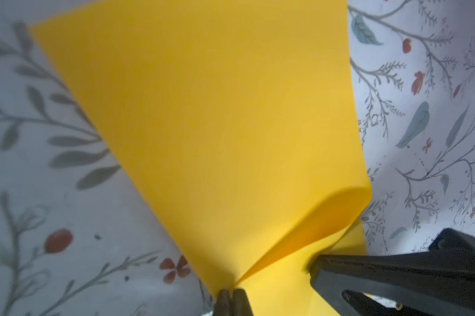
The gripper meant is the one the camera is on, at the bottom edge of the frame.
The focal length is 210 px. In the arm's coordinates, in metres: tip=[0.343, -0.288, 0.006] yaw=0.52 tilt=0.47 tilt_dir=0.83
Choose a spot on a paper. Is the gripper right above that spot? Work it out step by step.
Paper: pixel (211, 88)
Where the gripper would land: (228, 295)
Gap right in the image ≈ -0.006 m
Gap up in the image ≈ 0.084 m
Image right, in the arm's axes = (cos(yaw), sin(yaw)) = (cos(0.52), sin(0.52)) = (0.868, 0.497)
Image up, in the arm's axes = (-sin(yaw), cos(yaw)) = (-0.497, 0.868)
Move = gap right × image right + gap up × image up = -0.006 × (0.868, 0.497) + 0.084 × (-0.497, 0.868) = (-0.047, 0.070) m
Goal = tip + move = (0.343, -0.288) + (-0.047, 0.070) = (0.296, -0.218) m
Length of the move = √((-0.047)² + 0.070²) = 0.084 m
Lined up (within 0.02 m)? 0.084 ≥ 0.02, so no
